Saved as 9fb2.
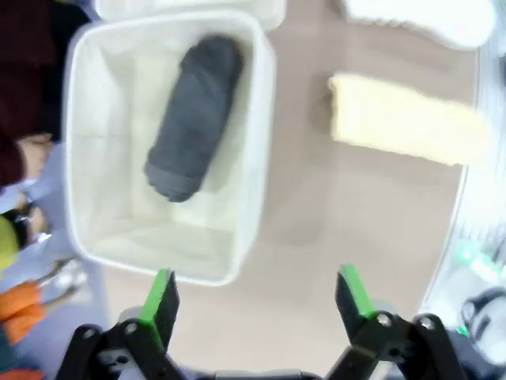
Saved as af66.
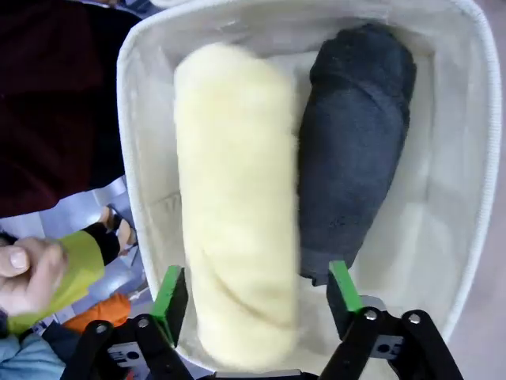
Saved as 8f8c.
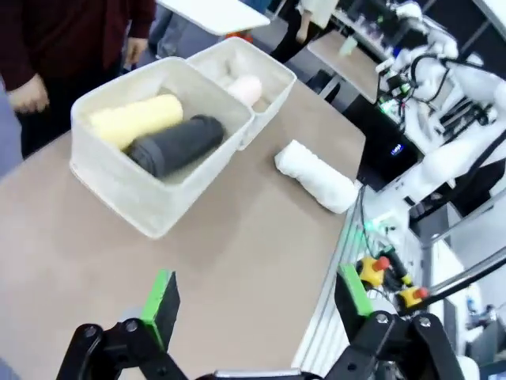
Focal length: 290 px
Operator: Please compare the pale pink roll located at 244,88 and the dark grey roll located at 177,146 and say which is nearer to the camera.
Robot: The dark grey roll
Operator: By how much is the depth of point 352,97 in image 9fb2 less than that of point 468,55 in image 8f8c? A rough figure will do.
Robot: 278 cm
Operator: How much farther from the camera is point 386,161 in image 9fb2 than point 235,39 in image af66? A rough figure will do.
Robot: 19 cm
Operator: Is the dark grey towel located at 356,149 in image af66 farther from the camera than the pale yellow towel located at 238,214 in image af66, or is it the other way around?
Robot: The dark grey towel
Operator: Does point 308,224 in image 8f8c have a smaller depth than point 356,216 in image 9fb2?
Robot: No
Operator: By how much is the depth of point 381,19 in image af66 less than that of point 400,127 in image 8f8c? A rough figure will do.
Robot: 161 cm
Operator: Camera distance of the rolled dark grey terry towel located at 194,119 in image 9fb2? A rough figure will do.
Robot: Approx. 32 cm
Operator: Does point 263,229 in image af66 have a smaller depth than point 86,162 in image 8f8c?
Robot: Yes
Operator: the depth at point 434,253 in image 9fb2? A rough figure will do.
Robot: Approx. 40 cm
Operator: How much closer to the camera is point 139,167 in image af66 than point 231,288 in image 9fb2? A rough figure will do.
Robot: 27 cm
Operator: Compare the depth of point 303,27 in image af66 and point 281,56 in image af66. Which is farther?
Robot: Point 281,56 in image af66
